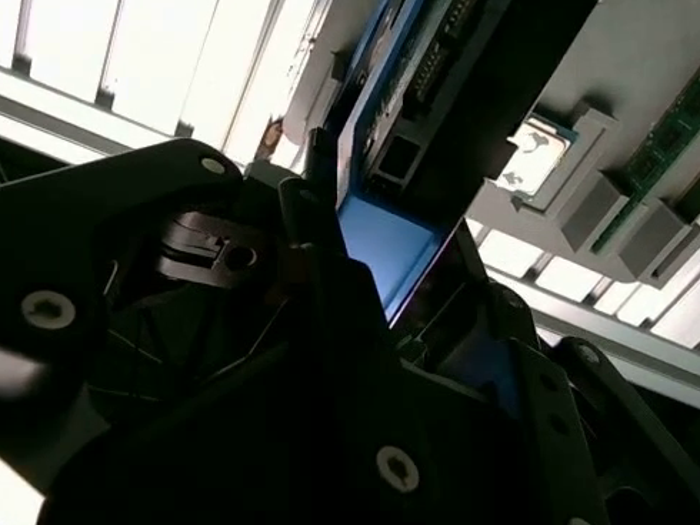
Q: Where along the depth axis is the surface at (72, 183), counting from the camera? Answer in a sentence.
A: By my estimate, the surface at (72, 183) is 8.6 cm from the camera.
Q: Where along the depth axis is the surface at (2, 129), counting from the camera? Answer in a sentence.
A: By my estimate, the surface at (2, 129) is 26.9 cm from the camera.
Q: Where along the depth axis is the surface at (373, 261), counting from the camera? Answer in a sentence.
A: By my estimate, the surface at (373, 261) is 11.9 cm from the camera.
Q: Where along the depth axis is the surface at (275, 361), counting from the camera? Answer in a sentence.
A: By my estimate, the surface at (275, 361) is 8.3 cm from the camera.
